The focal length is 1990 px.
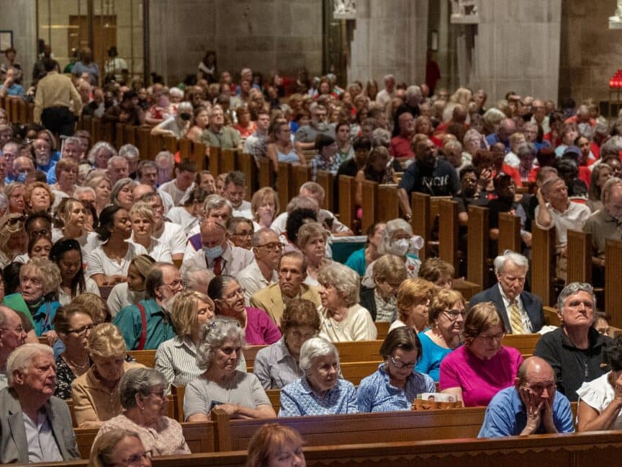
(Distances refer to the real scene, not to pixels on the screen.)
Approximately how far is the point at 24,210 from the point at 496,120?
879 cm

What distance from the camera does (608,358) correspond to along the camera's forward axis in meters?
8.46

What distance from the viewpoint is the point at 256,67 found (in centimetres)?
3925

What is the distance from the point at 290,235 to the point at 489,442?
5890mm

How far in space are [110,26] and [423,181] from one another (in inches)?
881

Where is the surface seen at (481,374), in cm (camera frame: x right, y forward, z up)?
(81, 937, -67)

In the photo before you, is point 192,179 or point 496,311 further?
point 192,179

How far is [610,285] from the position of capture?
528 inches

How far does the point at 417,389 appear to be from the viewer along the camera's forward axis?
920 centimetres

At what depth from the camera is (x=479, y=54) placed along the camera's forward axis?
26.5 meters

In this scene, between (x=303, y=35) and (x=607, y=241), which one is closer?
(x=607, y=241)

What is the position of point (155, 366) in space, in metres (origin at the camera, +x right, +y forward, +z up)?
(-0.77, 9.82, -0.66)

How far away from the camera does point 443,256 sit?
16.0m

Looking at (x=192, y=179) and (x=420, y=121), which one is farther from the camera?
(x=420, y=121)

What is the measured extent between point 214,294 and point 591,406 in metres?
2.52

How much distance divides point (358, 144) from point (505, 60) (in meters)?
7.71

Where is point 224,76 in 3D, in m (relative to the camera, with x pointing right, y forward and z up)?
(-1.42, 32.64, 2.57)

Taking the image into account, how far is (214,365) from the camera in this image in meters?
8.85

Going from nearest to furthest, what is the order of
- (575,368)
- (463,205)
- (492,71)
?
1. (575,368)
2. (463,205)
3. (492,71)

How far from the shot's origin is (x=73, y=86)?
29105mm

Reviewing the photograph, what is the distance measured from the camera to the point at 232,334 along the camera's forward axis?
28.7 ft

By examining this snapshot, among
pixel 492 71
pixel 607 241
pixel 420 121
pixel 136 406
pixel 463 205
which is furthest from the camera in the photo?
pixel 492 71

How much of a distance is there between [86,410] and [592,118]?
1473cm
